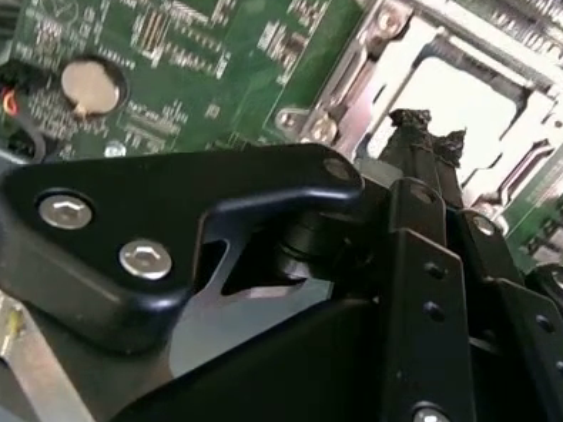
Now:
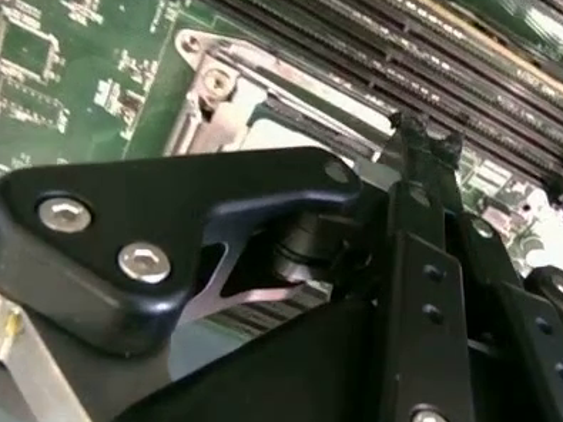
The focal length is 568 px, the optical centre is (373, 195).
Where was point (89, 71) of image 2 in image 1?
[257, 14]
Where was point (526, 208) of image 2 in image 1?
out of view
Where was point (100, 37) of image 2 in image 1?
out of view
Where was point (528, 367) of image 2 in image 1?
on the gripper
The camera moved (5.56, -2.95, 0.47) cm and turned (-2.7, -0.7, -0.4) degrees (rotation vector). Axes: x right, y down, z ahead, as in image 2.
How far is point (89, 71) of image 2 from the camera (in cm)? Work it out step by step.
Same point in image 1: (257, 14)
Lens distortion: small
Corrected for the turn = (257, 14) rotated by (2.7, 0.7, 0.4) degrees = (264, -16)
Parallax in x = 264 − 89 = 175 px
Pixels from centre = 264 − 373 = -109 px
Depth = (focal length × move right − pixels from centre × move ahead) / parallax = (568 × 5.56 − (-109) × 0.47) / 175 = (3158.08 − (-51.23)) / 175 = 3209.31 / 175 = 18.3 cm
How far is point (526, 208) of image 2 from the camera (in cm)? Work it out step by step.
Same point in image 1: out of view, so can't triangulate
Estimated depth ≈ 20.3 cm
